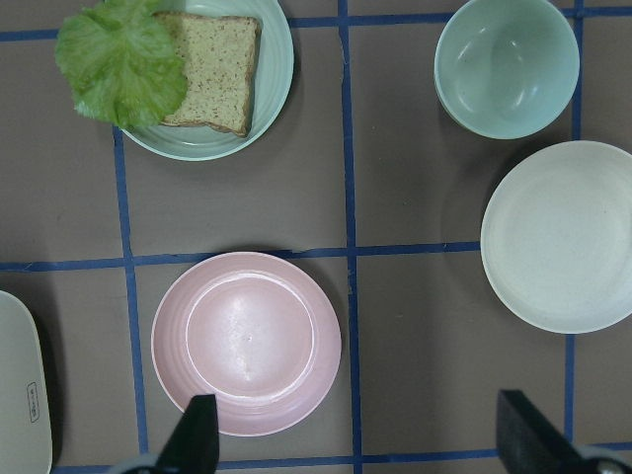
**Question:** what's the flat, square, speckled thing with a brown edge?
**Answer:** it's a slice of bread.

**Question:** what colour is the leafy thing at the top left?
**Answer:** bright green

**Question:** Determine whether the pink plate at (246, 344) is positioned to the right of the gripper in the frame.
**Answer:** Nope.

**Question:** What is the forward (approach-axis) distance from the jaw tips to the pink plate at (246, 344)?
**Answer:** Roughly 34.0 centimeters.

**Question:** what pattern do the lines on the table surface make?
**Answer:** a grid

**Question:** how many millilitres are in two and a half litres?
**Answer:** 2,500 millilitres

